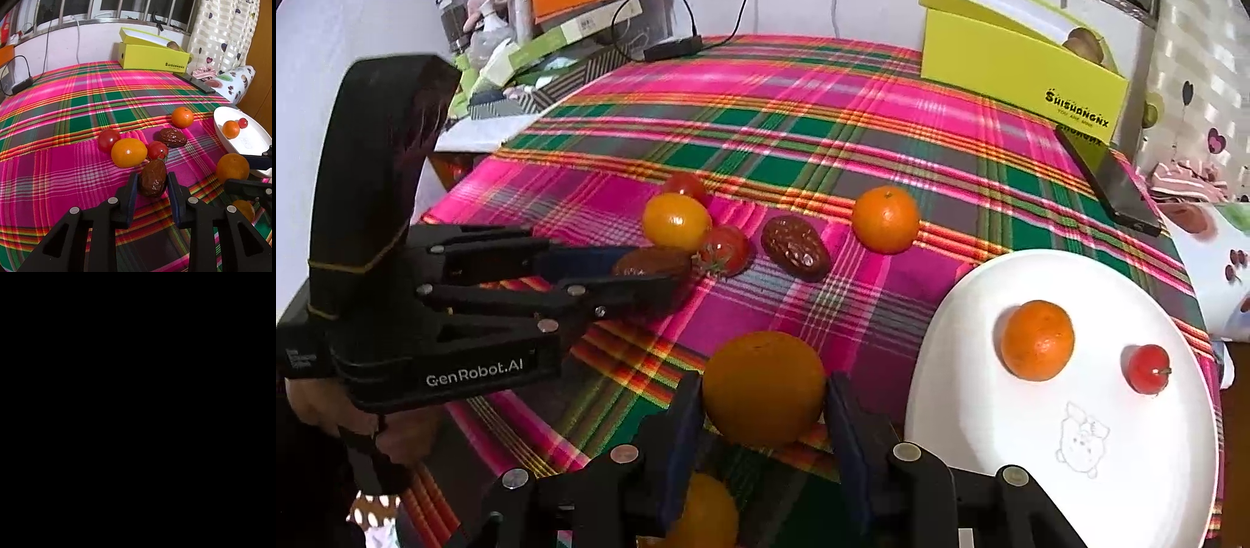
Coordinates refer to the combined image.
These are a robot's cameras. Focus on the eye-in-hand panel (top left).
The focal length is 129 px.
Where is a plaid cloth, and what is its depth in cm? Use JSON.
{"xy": [69, 117], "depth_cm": 18.6}
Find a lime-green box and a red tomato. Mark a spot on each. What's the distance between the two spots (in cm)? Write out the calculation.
Lime-green box: pixel (154, 56), depth ≈ 39.9 cm
Red tomato: pixel (109, 139), depth ≈ 14.5 cm
Gap across the image ≈ 31.6 cm
Depth gap = 39.9 − 14.5 = 25.4 cm
Distance = √(gap across the image² + depth gap²) = √(31.6² + 25.4²) = 40.5 cm
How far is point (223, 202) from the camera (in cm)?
13.1
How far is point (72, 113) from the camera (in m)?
0.20
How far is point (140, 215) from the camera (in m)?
0.11
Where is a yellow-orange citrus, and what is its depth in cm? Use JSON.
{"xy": [128, 153], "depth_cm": 12.8}
